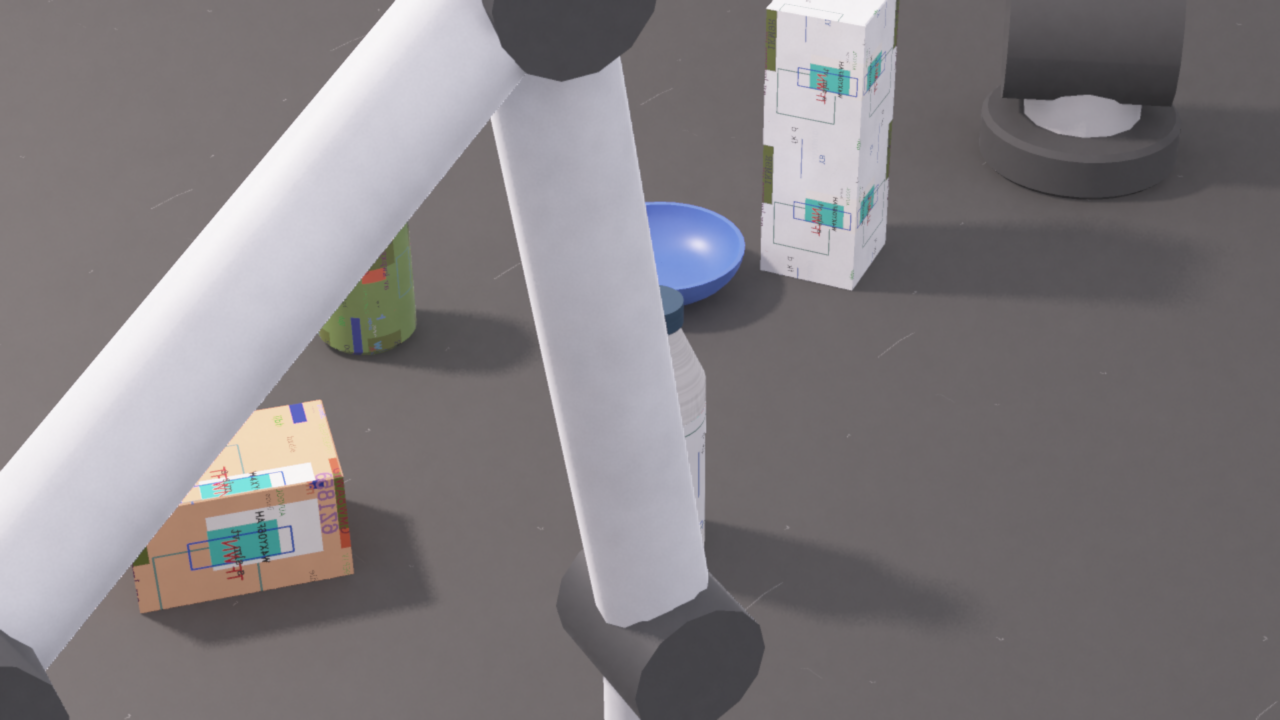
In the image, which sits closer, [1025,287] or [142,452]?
[142,452]

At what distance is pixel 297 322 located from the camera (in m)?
0.642

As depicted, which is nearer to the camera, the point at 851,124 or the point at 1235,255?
the point at 851,124

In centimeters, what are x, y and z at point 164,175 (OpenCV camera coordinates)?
(-33.6, -13.1, 156.3)

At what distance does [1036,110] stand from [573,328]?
2.762 feet

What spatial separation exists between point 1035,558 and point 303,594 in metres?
0.396

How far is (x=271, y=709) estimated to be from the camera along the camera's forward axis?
1.108 metres

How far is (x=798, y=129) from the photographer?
1.379 metres

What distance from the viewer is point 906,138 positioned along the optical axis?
1.596 metres

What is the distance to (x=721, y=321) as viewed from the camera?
1.398m

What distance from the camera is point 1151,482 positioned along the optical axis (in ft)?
4.117

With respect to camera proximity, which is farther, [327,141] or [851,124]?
[851,124]

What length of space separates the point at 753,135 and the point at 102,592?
3.385 ft

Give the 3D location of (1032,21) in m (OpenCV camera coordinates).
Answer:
(0.261, -0.225, 1.471)

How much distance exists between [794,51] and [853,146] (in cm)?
7.0

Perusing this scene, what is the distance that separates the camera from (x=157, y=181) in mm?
1556

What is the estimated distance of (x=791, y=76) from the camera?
136.1cm
